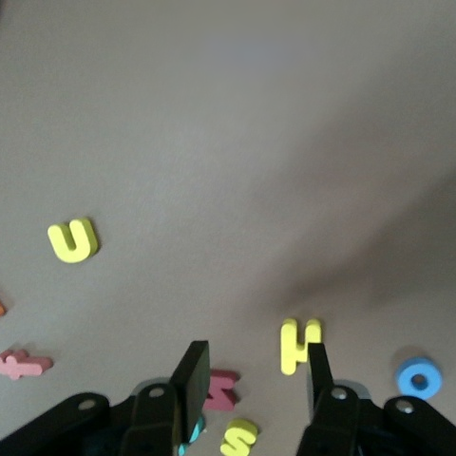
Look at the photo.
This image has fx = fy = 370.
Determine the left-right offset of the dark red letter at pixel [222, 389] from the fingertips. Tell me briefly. 27 millimeters to the left or so.
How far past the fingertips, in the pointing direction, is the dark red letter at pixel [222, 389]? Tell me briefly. 61 millimeters ahead.
